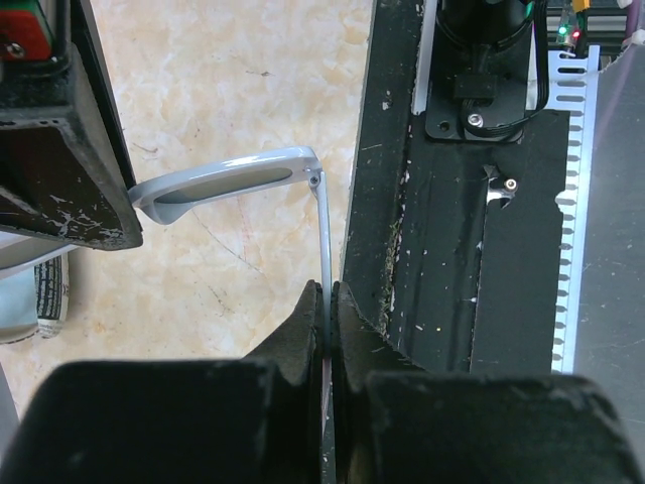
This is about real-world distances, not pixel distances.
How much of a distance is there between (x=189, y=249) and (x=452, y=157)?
0.739 feet

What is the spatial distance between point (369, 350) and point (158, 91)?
0.35 meters

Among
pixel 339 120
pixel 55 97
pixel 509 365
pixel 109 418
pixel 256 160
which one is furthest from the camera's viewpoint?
pixel 339 120

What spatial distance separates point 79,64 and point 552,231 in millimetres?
289

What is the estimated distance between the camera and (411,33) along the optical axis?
329mm

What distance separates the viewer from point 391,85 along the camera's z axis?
1.065 feet

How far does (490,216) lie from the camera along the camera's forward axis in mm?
284

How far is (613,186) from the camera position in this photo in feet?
0.90

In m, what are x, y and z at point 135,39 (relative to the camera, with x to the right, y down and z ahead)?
(-0.179, -0.189, 0.363)

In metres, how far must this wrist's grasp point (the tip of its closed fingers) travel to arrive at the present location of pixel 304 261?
0.17

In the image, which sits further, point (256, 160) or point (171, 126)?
point (171, 126)

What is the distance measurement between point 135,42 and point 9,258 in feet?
1.01

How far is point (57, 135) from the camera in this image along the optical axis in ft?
0.27

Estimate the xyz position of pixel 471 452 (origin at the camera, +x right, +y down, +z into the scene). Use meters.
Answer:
(0.011, 0.016, 0.029)

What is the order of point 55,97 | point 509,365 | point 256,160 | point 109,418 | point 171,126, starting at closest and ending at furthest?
point 109,418
point 55,97
point 256,160
point 509,365
point 171,126

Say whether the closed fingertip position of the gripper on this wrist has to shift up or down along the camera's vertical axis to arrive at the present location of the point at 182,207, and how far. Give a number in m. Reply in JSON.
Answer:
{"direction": "up", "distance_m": 0.032}

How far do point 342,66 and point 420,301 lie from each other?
0.20m

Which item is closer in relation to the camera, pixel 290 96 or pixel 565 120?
pixel 565 120

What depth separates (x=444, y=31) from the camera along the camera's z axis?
29.2 cm

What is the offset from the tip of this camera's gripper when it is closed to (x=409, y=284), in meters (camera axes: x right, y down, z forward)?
(0.060, 0.012, 0.146)

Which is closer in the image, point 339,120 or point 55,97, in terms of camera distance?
point 55,97

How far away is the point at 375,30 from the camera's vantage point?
32.5cm

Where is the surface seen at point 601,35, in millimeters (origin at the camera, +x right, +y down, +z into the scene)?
(200, -151, 285)

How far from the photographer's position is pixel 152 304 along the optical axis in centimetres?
33.6

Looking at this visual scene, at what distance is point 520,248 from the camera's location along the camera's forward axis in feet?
0.92

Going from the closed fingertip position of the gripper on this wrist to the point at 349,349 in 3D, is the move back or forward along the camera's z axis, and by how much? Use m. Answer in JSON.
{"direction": "back", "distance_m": 0.064}

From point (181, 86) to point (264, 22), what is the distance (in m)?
0.09
